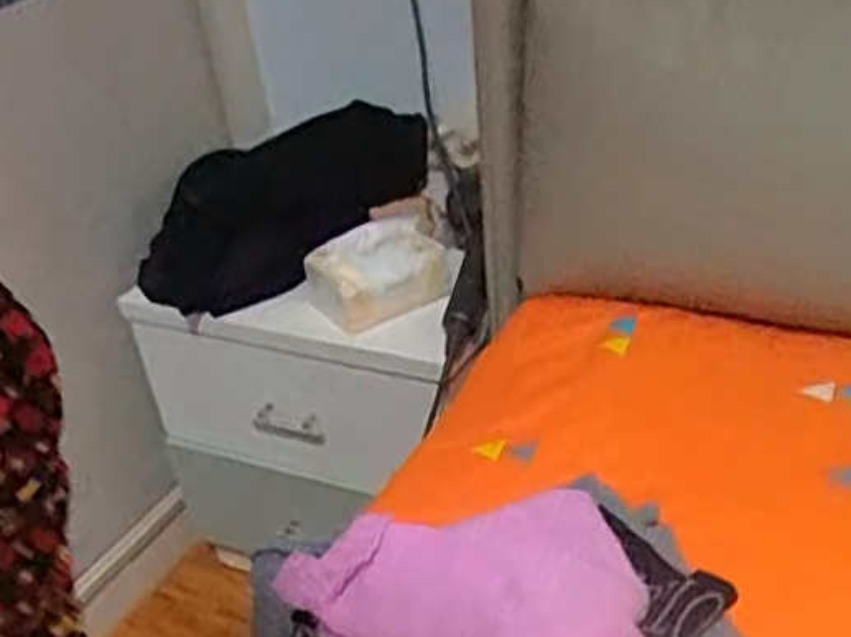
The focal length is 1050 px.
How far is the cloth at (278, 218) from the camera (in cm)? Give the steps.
Edge pixels: (139, 264), (427, 153)
True size ≈ 36.7 cm
Apparent size = √((427 − 139)² + (264 − 153)²) = 309 px
Distance from the camera = focal length × true size ÷ apparent size = 1050 × 36.7 ÷ 309 = 124.7 cm
